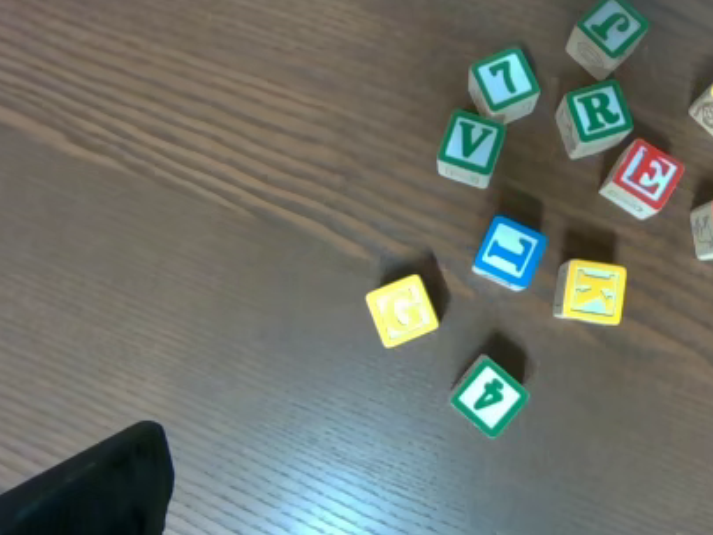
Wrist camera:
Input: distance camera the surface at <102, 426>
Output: About 14 in.
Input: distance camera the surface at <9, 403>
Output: About 14 in.
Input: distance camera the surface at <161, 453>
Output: About 4 in.
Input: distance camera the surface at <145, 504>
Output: About 4 in.
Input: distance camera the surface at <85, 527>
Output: About 3 in.
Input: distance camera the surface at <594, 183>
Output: About 12 in.
